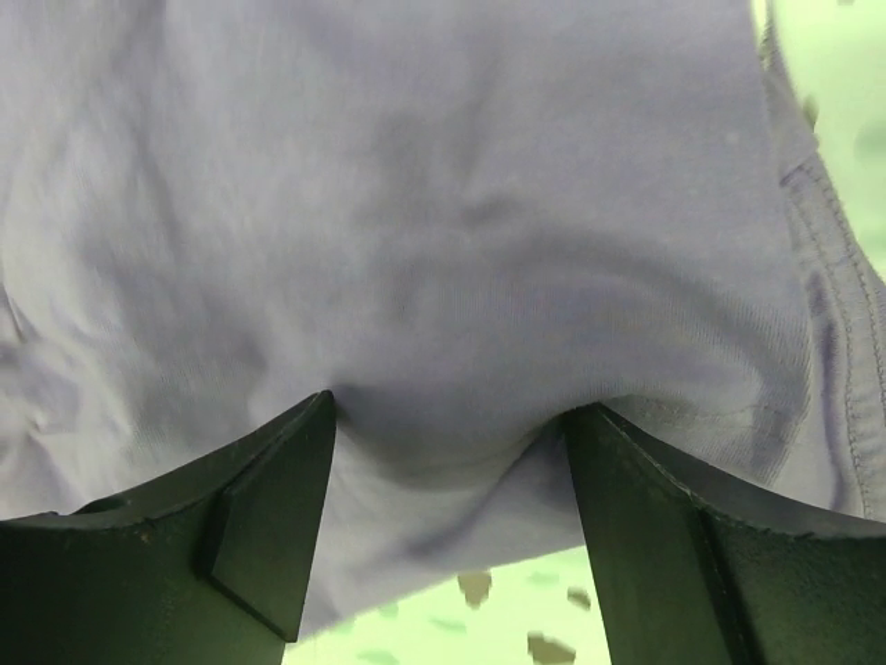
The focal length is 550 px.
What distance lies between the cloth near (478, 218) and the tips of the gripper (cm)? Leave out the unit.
5.2

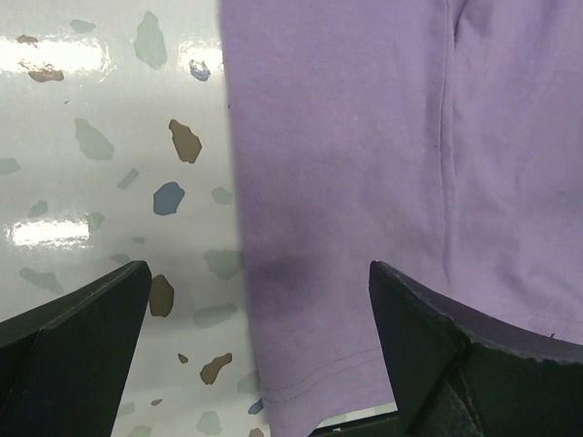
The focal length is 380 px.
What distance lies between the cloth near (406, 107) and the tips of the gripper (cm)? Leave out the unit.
10.9

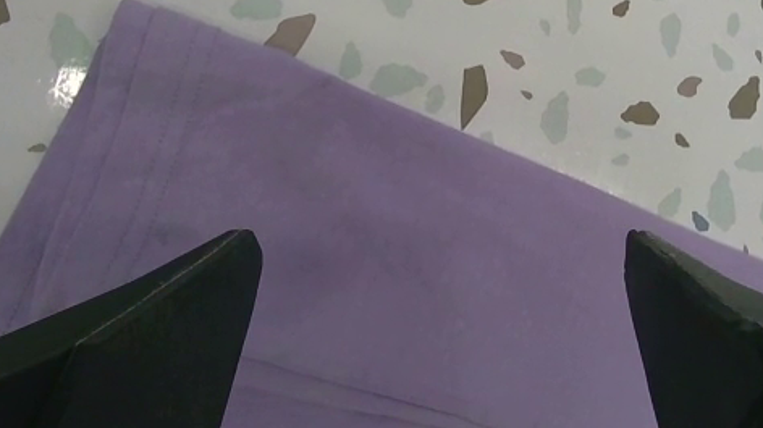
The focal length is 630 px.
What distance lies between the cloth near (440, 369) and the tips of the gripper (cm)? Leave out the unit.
11.4

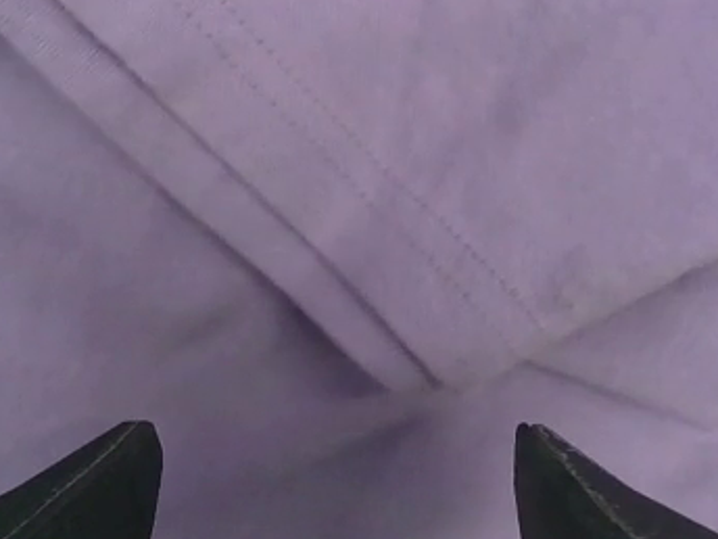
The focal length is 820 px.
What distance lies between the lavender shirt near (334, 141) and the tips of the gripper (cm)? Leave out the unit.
5.6

